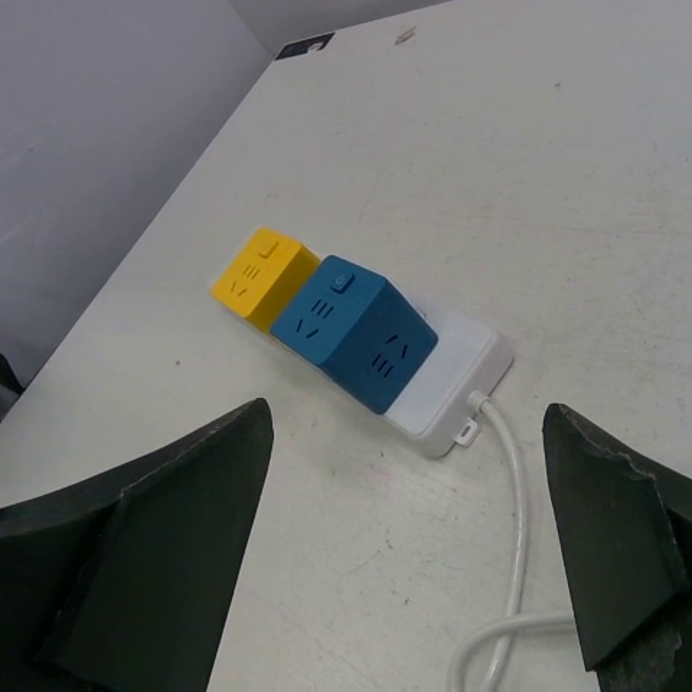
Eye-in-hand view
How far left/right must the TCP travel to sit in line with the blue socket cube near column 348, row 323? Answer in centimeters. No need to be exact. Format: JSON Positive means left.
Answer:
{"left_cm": 4}
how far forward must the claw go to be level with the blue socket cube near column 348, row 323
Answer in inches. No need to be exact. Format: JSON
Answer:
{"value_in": 4}
